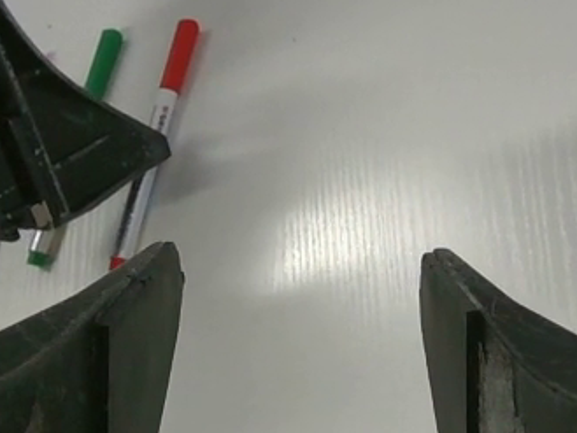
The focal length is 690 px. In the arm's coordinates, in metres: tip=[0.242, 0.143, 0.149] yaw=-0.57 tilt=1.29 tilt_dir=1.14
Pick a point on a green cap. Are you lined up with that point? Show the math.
Green cap: pixel (106, 56)
Spot straight below the gripper: (477, 342)
Offset right in the picture ≈ -0.200 m
Offset up in the picture ≈ 0.173 m
Picture right, in the arm's axes = (cos(yaw), sin(yaw)) = (cos(-0.57), sin(-0.57)) = (0.842, -0.540)
Picture up, in the arm's axes = (-sin(yaw), cos(yaw)) = (0.540, 0.842)
Move = offset right × picture right + offset up × picture up = -0.200 × (0.842, -0.540) + 0.173 × (0.540, 0.842) = (-0.075, 0.254) m
Target = tip + move = (0.242, 0.143) + (-0.075, 0.254) = (0.167, 0.397) m
Length of the move = √((-0.075)² + 0.254²) = 0.265 m
Lined up (within 0.02 m)? 0.265 ≥ 0.02, so no
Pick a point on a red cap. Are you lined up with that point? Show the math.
Red cap: pixel (186, 34)
Spot straight below the gripper: (477, 342)
Offset right in the picture ≈ -0.143 m
Offset up in the picture ≈ 0.173 m
Picture right, in the arm's axes = (cos(yaw), sin(yaw)) = (cos(-0.57), sin(-0.57)) = (0.842, -0.540)
Picture up, in the arm's axes = (-sin(yaw), cos(yaw)) = (0.540, 0.842)
Move = offset right × picture right + offset up × picture up = -0.143 × (0.842, -0.540) + 0.173 × (0.540, 0.842) = (-0.027, 0.223) m
Target = tip + move = (0.242, 0.143) + (-0.027, 0.223) = (0.215, 0.366) m
Length of the move = √((-0.027)² + 0.223²) = 0.225 m
Lined up (within 0.02 m)? 0.225 ≥ 0.02, so no
